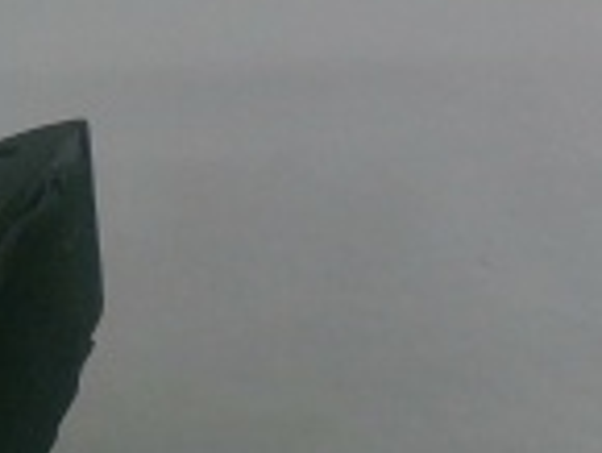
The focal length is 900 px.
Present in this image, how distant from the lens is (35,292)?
8.3 centimetres

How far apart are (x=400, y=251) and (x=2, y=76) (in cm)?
8.1

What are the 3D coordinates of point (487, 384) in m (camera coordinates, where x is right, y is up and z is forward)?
(0.029, -0.024, 0.139)

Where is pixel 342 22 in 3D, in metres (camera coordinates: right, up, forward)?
(0.009, 0.041, 0.179)

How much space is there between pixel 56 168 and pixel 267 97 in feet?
0.27

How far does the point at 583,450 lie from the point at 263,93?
0.08 metres

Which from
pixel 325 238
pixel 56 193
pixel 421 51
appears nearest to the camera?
pixel 56 193

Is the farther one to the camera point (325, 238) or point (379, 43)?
point (379, 43)

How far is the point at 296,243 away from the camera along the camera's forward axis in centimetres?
15.1

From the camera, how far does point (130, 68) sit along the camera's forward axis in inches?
6.72

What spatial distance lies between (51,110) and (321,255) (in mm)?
57

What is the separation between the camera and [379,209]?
0.16 meters

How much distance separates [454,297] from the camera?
0.15 metres

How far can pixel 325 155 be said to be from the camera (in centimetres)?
16.1

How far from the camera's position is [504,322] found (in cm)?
14.5

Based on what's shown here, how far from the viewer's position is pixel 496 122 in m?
0.17

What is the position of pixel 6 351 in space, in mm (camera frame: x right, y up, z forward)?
(-25, -10, 78)

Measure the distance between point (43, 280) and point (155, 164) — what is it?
0.08 metres

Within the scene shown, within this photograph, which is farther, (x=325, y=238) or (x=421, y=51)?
(x=421, y=51)

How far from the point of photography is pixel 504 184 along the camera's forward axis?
15.9 centimetres

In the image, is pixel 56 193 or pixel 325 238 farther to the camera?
pixel 325 238

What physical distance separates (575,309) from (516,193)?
0.077 feet

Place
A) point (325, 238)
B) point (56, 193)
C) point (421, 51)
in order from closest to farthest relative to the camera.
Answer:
point (56, 193) → point (325, 238) → point (421, 51)
